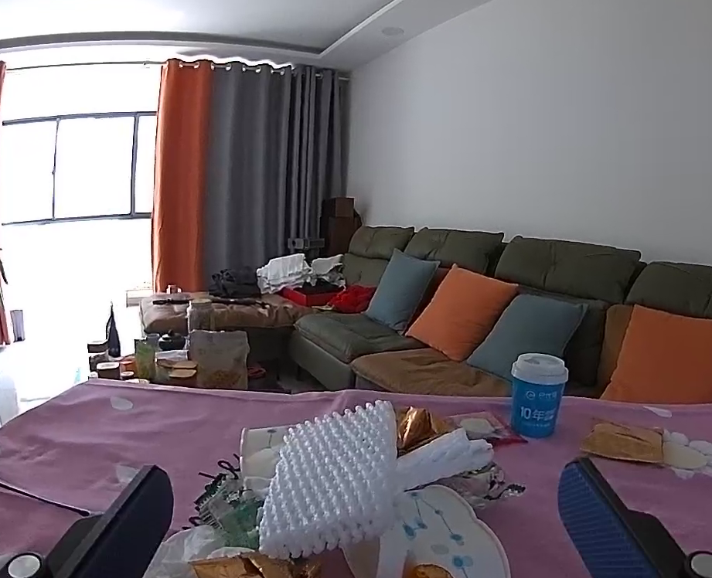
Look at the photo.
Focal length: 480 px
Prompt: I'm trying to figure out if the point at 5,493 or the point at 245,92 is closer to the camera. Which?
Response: the point at 5,493

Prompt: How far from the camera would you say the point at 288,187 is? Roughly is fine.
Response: around 4.0 metres

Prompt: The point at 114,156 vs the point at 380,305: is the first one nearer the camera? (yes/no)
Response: no

